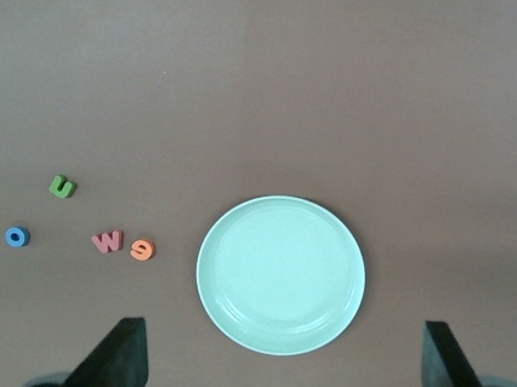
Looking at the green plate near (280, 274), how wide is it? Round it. around 20 centimetres
